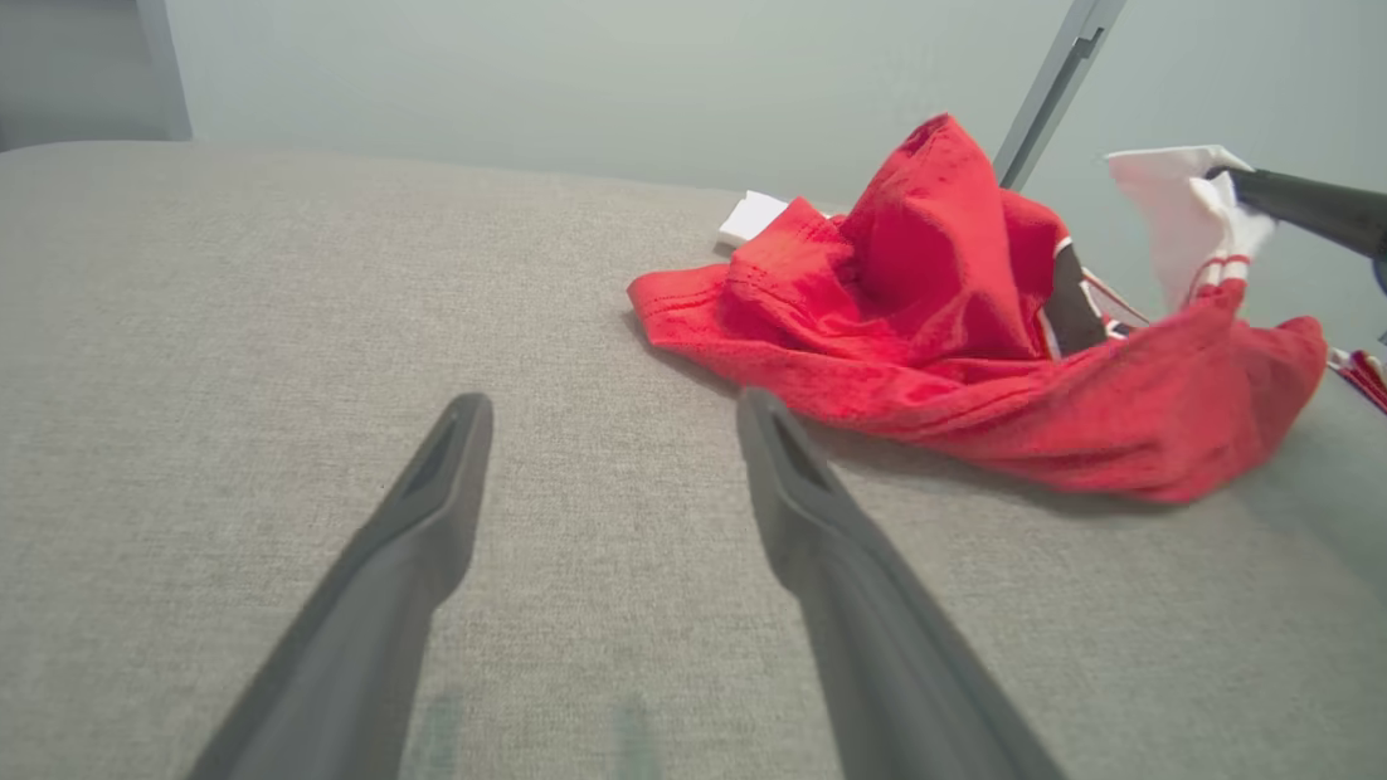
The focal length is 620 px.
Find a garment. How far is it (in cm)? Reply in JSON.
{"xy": [952, 313], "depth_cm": 22.6}
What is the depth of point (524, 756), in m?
0.143
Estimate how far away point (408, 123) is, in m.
0.665
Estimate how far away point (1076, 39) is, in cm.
64.7
